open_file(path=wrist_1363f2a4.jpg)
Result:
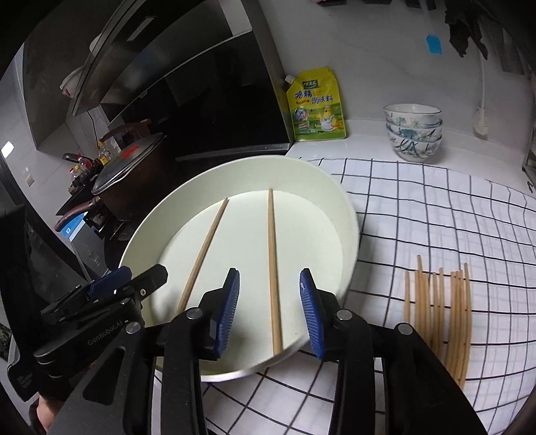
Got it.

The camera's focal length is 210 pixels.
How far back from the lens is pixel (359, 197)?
28.6 centimeters
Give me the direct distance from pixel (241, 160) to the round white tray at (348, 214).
18.9 centimeters
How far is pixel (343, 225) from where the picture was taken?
19.9 centimeters
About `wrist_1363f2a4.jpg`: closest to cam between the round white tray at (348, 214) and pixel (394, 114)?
The round white tray at (348, 214)
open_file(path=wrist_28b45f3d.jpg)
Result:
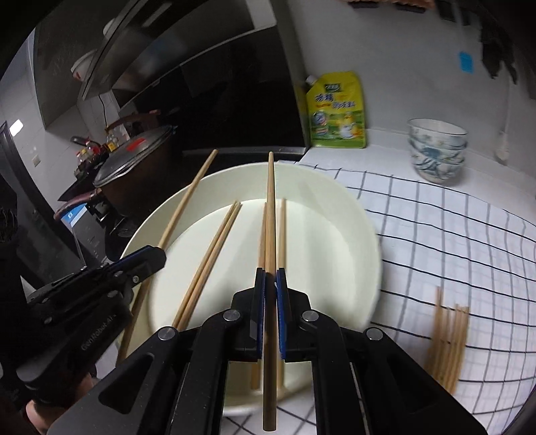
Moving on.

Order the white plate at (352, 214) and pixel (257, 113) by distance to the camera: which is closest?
The white plate at (352, 214)
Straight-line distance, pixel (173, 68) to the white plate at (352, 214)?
59.1 centimeters
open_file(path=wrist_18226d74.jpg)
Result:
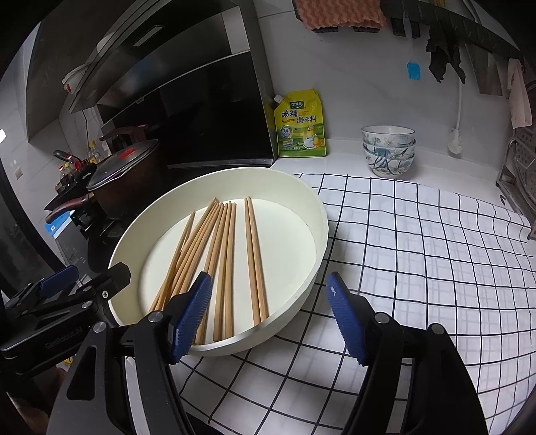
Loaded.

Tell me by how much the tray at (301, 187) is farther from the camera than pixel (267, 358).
8.1 centimeters
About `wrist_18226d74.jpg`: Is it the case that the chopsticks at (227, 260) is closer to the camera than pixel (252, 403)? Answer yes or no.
No
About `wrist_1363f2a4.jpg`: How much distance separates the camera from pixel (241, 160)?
29.6 centimeters
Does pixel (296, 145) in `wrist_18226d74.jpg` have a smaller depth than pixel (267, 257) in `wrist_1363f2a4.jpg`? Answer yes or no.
No
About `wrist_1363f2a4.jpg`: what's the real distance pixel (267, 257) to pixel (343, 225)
9.1 centimeters
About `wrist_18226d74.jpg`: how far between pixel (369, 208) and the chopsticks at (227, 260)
24.2 centimeters
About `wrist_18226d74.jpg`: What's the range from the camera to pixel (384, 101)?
35.7 centimeters
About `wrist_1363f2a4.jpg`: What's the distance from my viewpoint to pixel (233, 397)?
15.2 centimeters
